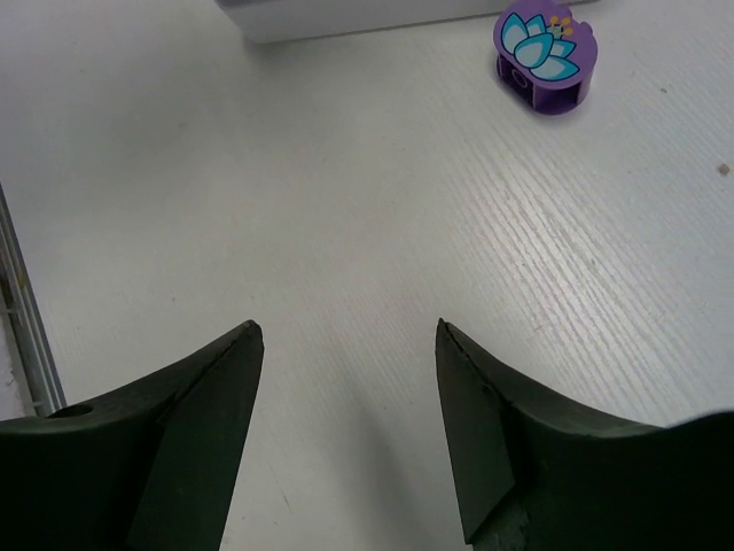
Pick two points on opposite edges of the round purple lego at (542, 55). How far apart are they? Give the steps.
True size ≈ 5.3 cm
Edges: (497, 55), (596, 55)
Size in the image = 596 - 497 = 99 px
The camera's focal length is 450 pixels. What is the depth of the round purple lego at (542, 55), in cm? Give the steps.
Distance = focal length × true size / size in the image = 450 × 5.3 / 99 = 24.1 cm
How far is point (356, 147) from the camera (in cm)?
31.4
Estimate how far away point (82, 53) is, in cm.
42.3
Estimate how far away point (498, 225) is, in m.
0.275
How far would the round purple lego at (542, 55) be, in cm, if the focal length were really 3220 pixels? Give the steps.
Distance = focal length × true size / size in the image = 3220 × 5.3 / 99 = 172.4 cm
